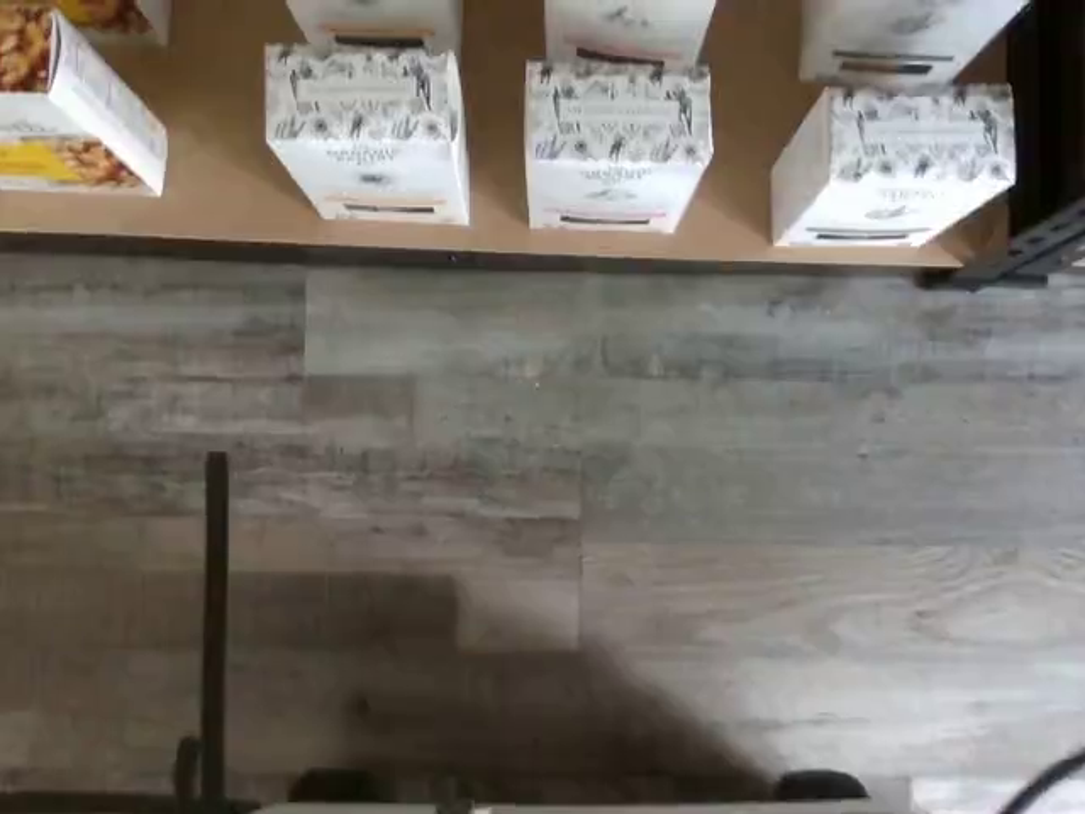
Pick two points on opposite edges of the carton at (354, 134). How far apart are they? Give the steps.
Physical size ≈ 12.7 cm
Opposite edges: (267, 134), (465, 134)
Size in the image = 465 − 267 = 198 px
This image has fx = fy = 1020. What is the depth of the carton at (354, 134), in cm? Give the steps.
Depth = focal length × physical size / size in the image = 1020 × 12.7 / 198 = 65.4 cm
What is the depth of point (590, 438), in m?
0.90
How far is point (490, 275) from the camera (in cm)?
91.3
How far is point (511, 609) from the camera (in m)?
0.89
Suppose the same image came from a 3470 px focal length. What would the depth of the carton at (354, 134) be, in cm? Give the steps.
Depth = focal length × physical size / size in the image = 3470 × 12.7 / 198 = 222.6 cm
